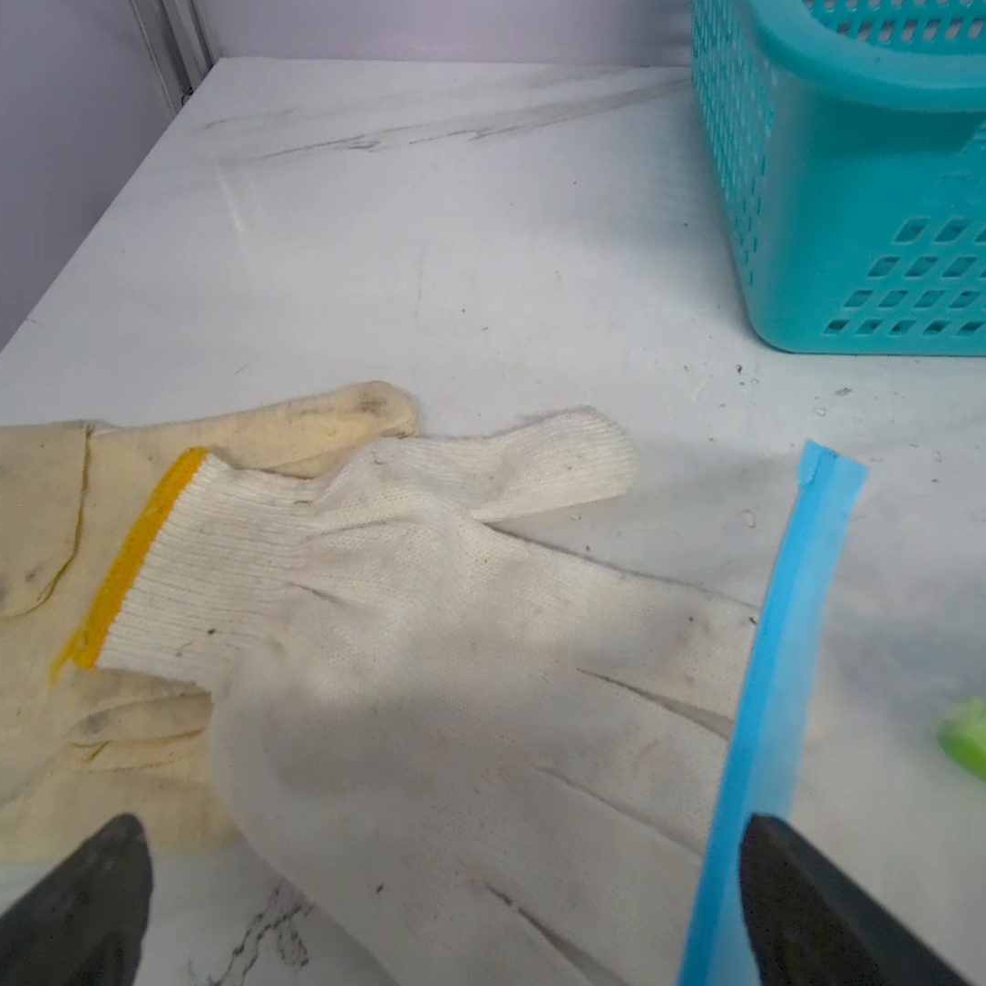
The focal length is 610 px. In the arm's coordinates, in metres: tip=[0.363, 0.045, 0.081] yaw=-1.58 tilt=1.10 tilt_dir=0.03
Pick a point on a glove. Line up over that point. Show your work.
Glove: at (444, 630)
Spot straight below the gripper: (466, 902)
Gap right in the picture ≈ -0.005 m
Gap up in the picture ≈ 0.059 m
Picture right, in the arm's axes = (cos(yaw), sin(yaw)) = (cos(-1.58), sin(-1.58)) = (-0.009, -1.000)
Picture up, in the arm's axes = (-sin(yaw), cos(yaw)) = (1.000, -0.009)
Move = gap right * picture right + gap up * picture up = -0.005 * (-0.009, -1.000) + 0.059 * (1.000, -0.009) = (0.059, 0.004) m
Target = tip + move = (0.363, 0.045) + (0.059, 0.004) = (0.422, 0.049) m
Distance to move = sqrt(0.059^2 + 0.004^2) = 0.059 m
Lined up to begin with (within 0.02 m)? 0.059 >= 0.02, so no
